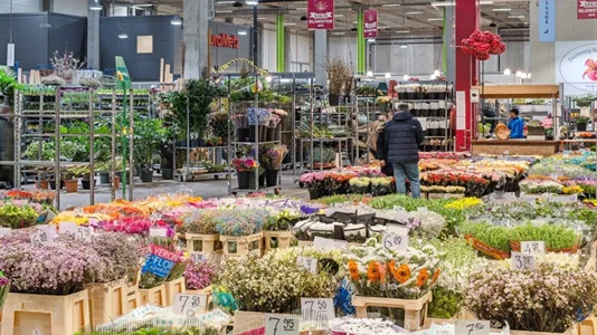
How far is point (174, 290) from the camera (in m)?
4.75
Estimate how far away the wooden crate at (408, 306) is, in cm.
366.2
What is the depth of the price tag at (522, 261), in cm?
378.9
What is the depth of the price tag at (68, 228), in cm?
541.6
